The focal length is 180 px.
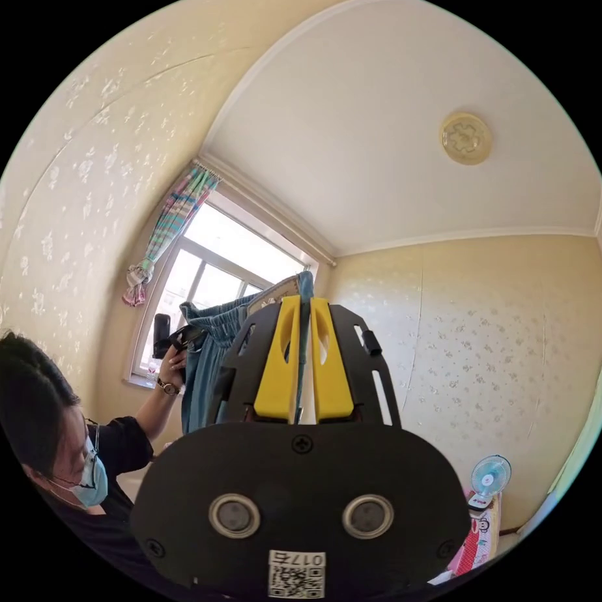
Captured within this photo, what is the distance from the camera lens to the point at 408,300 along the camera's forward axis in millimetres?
1850

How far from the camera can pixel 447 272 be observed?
156.6 centimetres

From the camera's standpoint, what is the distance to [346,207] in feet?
5.748

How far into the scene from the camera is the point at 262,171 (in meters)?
1.474

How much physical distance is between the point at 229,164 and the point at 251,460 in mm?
2089

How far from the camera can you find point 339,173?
4.414ft

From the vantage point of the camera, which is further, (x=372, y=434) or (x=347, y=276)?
(x=347, y=276)

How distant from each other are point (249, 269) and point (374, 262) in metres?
1.636

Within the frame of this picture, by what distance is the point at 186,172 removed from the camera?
3.864ft

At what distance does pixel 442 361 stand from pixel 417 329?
43.1 cm

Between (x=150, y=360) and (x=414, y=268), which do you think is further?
(x=414, y=268)

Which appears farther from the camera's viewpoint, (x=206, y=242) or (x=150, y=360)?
(x=206, y=242)

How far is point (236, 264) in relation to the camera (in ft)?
6.346

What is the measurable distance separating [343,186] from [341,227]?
0.660 meters

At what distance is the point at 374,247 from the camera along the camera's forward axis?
7.564 feet

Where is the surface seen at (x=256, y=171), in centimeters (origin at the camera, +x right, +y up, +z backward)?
(-43.9, 127.5, -149.4)

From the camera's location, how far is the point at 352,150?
1075 millimetres

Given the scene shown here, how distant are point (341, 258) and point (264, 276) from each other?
1273mm

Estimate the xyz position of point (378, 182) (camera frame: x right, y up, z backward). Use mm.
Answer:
(678, 1044, -1310)

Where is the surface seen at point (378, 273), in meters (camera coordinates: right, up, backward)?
(1.020, 0.364, -2.230)

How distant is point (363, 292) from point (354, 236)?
74.2cm

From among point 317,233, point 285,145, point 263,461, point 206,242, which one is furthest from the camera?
point 317,233

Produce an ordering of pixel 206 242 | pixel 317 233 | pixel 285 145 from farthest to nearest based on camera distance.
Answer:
pixel 317 233 → pixel 206 242 → pixel 285 145
